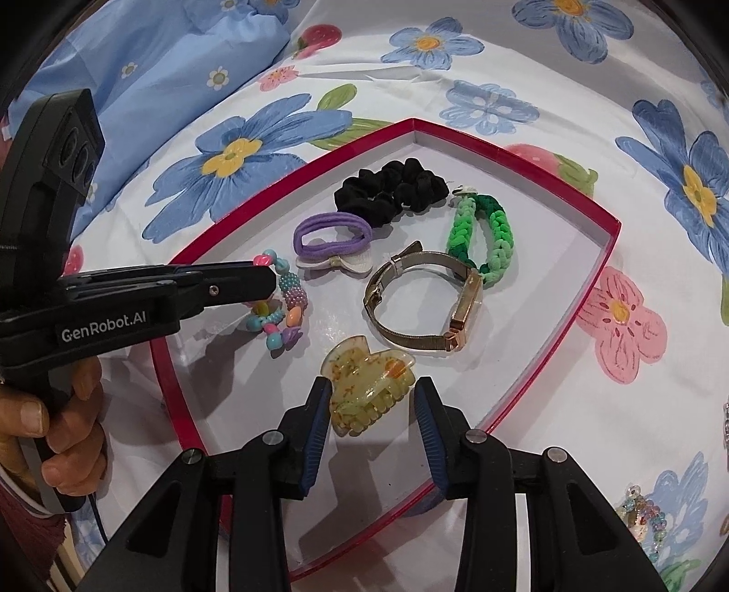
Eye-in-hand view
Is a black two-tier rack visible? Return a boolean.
False
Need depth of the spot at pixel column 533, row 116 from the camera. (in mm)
210 mm.
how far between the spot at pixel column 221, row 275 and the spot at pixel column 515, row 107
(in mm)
330 mm.
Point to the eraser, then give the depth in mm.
Can't see any eraser.
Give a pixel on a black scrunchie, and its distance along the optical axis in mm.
column 391, row 188, 187 mm
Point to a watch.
column 424, row 300
